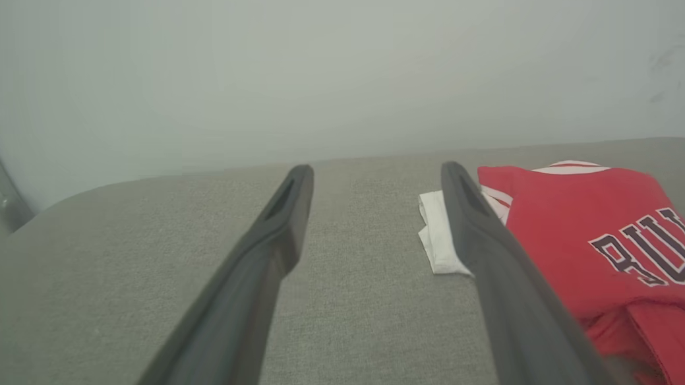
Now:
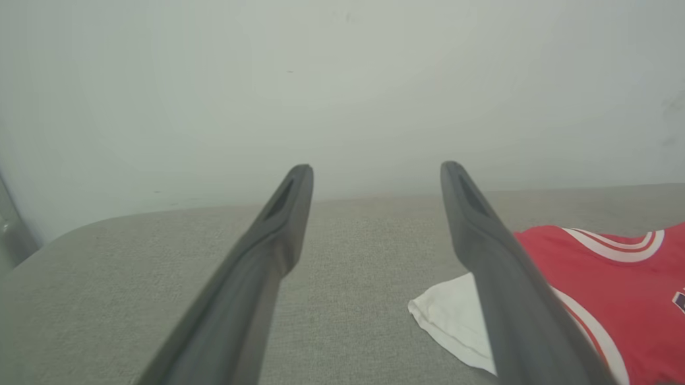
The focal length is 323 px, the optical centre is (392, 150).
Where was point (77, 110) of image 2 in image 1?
[63, 83]
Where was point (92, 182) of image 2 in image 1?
[85, 155]
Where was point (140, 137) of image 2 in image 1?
[128, 108]
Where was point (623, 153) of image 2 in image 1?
[610, 110]
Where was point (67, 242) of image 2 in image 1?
[62, 207]
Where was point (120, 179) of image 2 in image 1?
[112, 151]
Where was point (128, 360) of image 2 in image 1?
[119, 301]
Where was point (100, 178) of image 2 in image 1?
[93, 151]
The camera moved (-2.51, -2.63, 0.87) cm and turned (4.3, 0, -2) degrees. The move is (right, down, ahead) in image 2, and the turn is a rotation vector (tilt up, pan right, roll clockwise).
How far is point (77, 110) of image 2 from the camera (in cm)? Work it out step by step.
Match in image 1: (63, 83)
Lens distortion: too large to triangulate
Depth by eye ≈ 52.3 cm
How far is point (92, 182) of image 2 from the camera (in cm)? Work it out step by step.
Match in image 1: (85, 155)
Lens distortion: too large to triangulate
Depth by eye ≈ 57.1 cm
